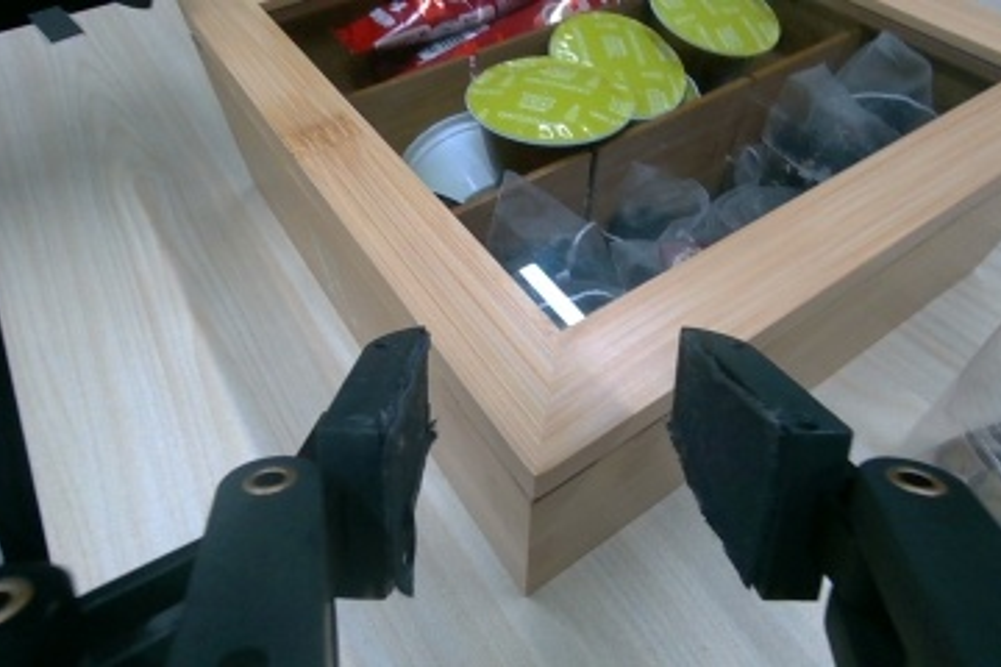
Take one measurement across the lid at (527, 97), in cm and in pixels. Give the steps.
True size ≈ 5.3 cm
Opposite edges: (471, 83), (628, 122)
Size in pixels = √((628 − 471)² + (122 − 83)²) = 162 px
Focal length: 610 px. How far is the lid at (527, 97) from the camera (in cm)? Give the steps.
Depth = focal length × true size / size in pixels = 610 × 5.3 / 162 = 20.0 cm
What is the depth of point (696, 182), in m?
0.207
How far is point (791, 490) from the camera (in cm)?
6.8
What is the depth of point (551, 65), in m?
0.203
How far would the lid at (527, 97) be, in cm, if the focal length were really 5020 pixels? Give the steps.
Depth = focal length × true size / size in pixels = 5020 × 5.3 / 162 = 164.2 cm
